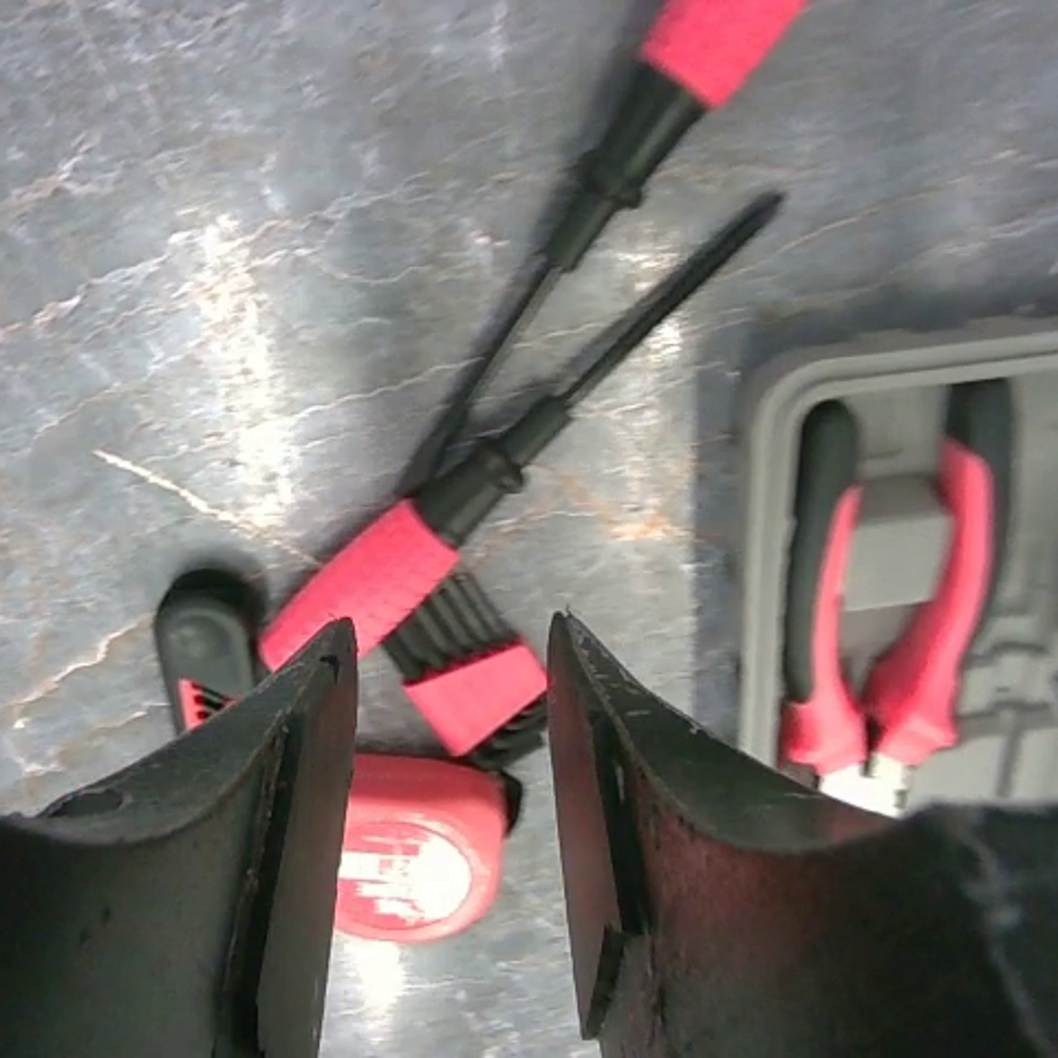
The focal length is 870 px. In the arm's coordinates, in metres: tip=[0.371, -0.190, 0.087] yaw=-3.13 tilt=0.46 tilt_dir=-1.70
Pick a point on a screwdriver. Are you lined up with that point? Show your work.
Screwdriver: pixel (702, 49)
Going straight down, the gripper lands at: (436, 520)
Gap right in the picture: about 0.051 m
Gap up in the picture: about 0.096 m
Picture right, in the arm's axes = (cos(yaw), sin(yaw)) = (cos(-3.13), sin(-3.13)) = (-1.000, -0.012)
Picture up, in the arm's axes = (-sin(yaw), cos(yaw)) = (0.012, -1.000)
Move = gap right * picture right + gap up * picture up = 0.051 * (-1.000, -0.012) + 0.096 * (0.012, -1.000) = (-0.050, -0.097) m
Target = tip + move = (0.371, -0.190) + (-0.050, -0.097) = (0.321, -0.287) m
Distance to move = sqrt((-0.050)^2 + (-0.097)^2) = 0.109 m
Lined up (within 0.02 m)? 0.109 >= 0.02, so no
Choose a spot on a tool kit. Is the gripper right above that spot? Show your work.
Tool kit: pixel (946, 541)
Going straight down, the gripper lands at: (436, 520)
Gap right in the picture: about 0.124 m
Gap up in the picture: about -0.007 m
Picture right, in the arm's axes = (cos(yaw), sin(yaw)) = (cos(-3.13), sin(-3.13)) = (-1.000, -0.012)
Picture up, in the arm's axes = (-sin(yaw), cos(yaw)) = (0.012, -1.000)
Move = gap right * picture right + gap up * picture up = 0.124 * (-1.000, -0.012) + (-0.007) * (0.012, -1.000) = (-0.124, 0.006) m
Target = tip + move = (0.371, -0.190) + (-0.124, 0.006) = (0.247, -0.184) m
Distance to move = sqrt((-0.124)^2 + 0.006^2) = 0.124 m
Lined up (within 0.02 m)? 0.124 >= 0.02, so no
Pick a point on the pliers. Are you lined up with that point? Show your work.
Pliers: pixel (862, 743)
Going straight down, the gripper lands at: (436, 520)
Gap right in the picture: about 0.115 m
Gap up in the picture: about -0.068 m
Picture right, in the arm's axes = (cos(yaw), sin(yaw)) = (cos(-3.13), sin(-3.13)) = (-1.000, -0.012)
Picture up, in the arm's axes = (-sin(yaw), cos(yaw)) = (0.012, -1.000)
Move = gap right * picture right + gap up * picture up = 0.115 * (-1.000, -0.012) + (-0.068) * (0.012, -1.000) = (-0.116, 0.067) m
Target = tip + move = (0.371, -0.190) + (-0.116, 0.067) = (0.255, -0.123) m
Distance to move = sqrt((-0.116)^2 + 0.067^2) = 0.134 m
Lined up (within 0.02 m)? 0.134 >= 0.02, so no
